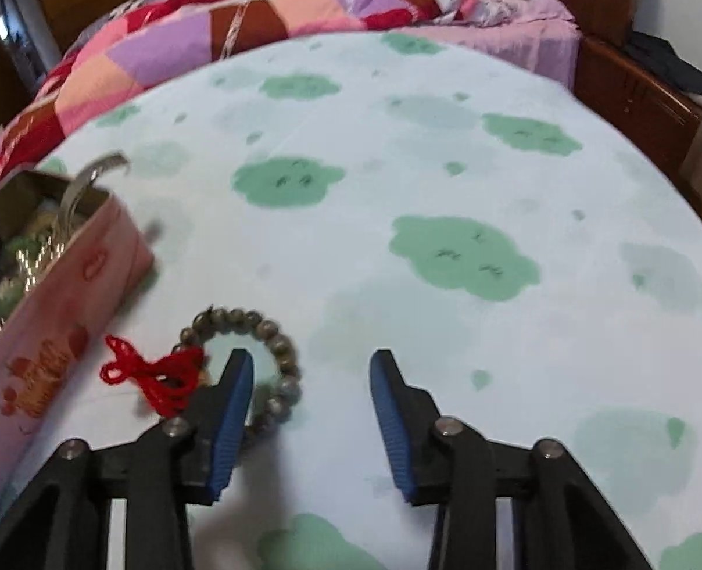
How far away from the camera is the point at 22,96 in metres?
2.037

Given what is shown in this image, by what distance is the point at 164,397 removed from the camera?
117 millimetres

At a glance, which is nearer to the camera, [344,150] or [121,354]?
[121,354]

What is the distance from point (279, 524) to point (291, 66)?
33.8 cm

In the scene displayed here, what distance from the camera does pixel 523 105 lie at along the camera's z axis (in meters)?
0.224

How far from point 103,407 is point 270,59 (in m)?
0.331

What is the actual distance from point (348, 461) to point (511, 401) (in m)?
0.063

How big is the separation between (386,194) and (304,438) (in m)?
0.126

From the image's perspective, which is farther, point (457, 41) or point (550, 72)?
point (550, 72)

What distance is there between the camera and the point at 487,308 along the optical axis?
0.467 feet

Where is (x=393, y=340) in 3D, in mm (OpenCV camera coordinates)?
(17, 22, 138)

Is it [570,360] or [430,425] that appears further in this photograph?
[570,360]

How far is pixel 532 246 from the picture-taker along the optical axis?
15.7cm

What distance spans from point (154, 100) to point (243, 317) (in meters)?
0.279

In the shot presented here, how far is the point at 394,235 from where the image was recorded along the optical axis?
0.548ft

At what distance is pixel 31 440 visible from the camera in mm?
107

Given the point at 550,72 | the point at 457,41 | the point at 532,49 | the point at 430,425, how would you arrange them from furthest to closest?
the point at 550,72, the point at 532,49, the point at 457,41, the point at 430,425

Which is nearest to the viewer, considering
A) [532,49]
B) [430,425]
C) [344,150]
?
[430,425]

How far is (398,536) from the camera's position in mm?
96

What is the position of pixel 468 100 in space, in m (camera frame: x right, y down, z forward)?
(0.091, -0.135, 0.230)

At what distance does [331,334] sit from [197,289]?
69 mm

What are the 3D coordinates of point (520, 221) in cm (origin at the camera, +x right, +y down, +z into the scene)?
(8.8, -3.1, 16.6)

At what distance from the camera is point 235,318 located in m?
0.144
